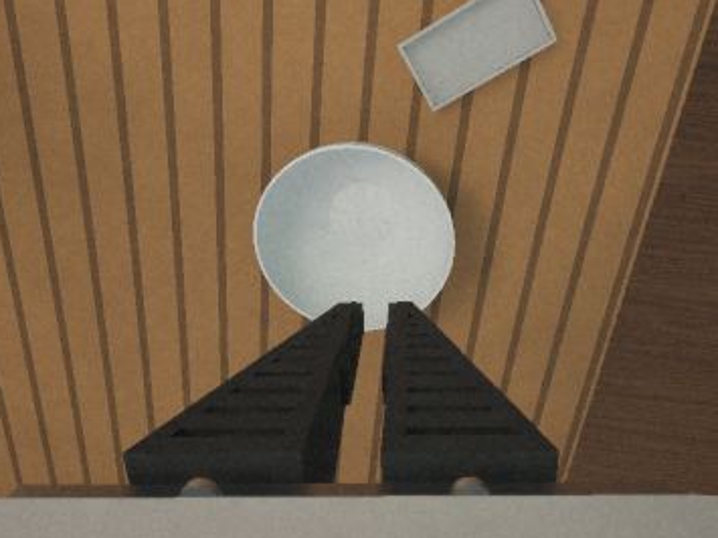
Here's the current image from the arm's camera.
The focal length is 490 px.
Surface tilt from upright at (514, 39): 90°
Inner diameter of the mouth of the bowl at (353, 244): 14.1 centimetres
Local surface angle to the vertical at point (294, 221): 45°
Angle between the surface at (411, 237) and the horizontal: 35°
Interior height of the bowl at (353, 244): 6.0 centimetres
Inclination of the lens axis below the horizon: 62°
